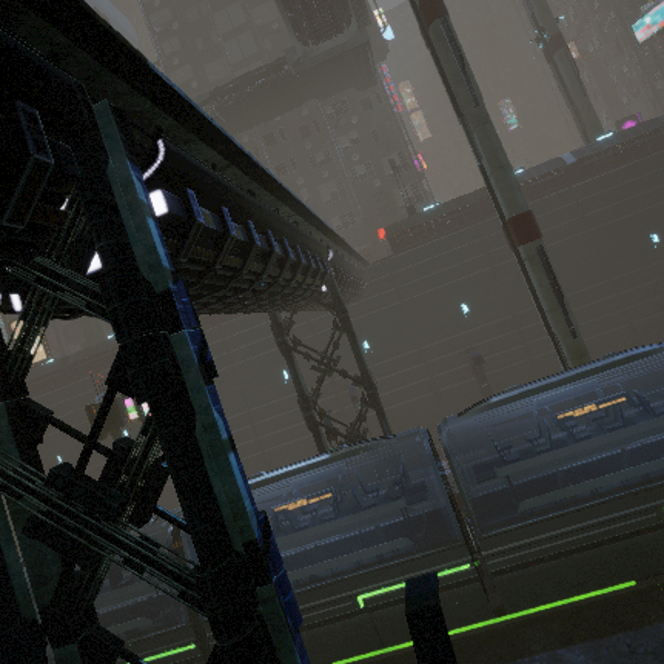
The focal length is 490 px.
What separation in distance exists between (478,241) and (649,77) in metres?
39.3

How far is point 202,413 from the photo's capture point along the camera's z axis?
5775 mm

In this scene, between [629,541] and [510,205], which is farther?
[510,205]

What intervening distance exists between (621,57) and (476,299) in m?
49.8

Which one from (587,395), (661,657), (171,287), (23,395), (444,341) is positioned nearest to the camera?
(171,287)

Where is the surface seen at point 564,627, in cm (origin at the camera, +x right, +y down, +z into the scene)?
(628, 791, 1404)

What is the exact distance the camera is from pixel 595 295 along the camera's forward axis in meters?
29.2

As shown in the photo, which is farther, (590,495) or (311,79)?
(311,79)

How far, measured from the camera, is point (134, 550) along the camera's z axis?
5.10m

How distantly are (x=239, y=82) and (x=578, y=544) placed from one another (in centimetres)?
3230

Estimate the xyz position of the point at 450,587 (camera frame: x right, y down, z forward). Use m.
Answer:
(3.18, 6.78, 13.86)

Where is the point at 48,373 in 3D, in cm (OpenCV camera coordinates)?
(-2058, 288, 3627)

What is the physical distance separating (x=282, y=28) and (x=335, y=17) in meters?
18.2

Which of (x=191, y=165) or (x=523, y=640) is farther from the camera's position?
(x=523, y=640)

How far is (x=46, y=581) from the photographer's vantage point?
20.4ft

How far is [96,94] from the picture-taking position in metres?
5.75

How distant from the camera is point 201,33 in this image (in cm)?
4424

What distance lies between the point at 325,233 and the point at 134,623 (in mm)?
13829

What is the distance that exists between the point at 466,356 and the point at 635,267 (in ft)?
37.1

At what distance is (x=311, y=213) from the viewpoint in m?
14.6

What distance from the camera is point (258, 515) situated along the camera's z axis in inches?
236

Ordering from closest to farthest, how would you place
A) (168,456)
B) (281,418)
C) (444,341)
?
(168,456), (444,341), (281,418)

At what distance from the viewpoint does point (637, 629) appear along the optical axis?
13.0 metres
